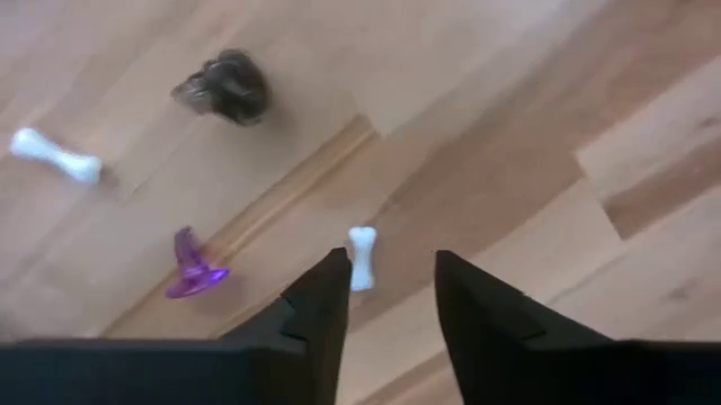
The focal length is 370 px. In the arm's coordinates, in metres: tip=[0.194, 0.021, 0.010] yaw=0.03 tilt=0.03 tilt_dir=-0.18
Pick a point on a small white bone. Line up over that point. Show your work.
Small white bone: at (362, 258)
Where the gripper would land: (388, 231)
Error right in the image ~ -0.009 m
Error up in the image ~ -0.011 m
Image right, in the arm's axes = (cos(yaw), sin(yaw)) = (cos(0.03), sin(0.03)) = (1.000, 0.030)
Image up, in the arm's axes = (-sin(yaw), cos(yaw)) = (-0.030, 1.000)
Move = error right * image right + error up * image up = -0.009 * (1.000, 0.030) + (-0.011) * (-0.030, 1.000) = (-0.009, -0.011) m
New position = tip + move = (0.194, 0.021) + (-0.009, -0.011) = (0.185, 0.010) m
Length of the move = sqrt((-0.009)**2 + (-0.011)**2) = 0.014 m
Lined up before the move (within 0.02 m)? 0.014 < 0.02, so yes
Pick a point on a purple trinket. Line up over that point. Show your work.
Purple trinket: at (194, 268)
Where the gripper would land: (388, 231)
Error right in the image ~ -0.072 m
Error up in the image ~ -0.013 m
Image right, in the arm's axes = (cos(yaw), sin(yaw)) = (cos(0.03), sin(0.03)) = (1.000, 0.030)
Image up, in the arm's axes = (-sin(yaw), cos(yaw)) = (-0.030, 1.000)
Move = error right * image right + error up * image up = -0.072 * (1.000, 0.030) + (-0.013) * (-0.030, 1.000) = (-0.072, -0.015) m
New position = tip + move = (0.194, 0.021) + (-0.072, -0.015) = (0.122, 0.006) m
Length of the move = sqrt((-0.072)**2 + (-0.015)**2) = 0.074 m
Lined up before the move (within 0.02 m)? 0.074 >= 0.02, so no
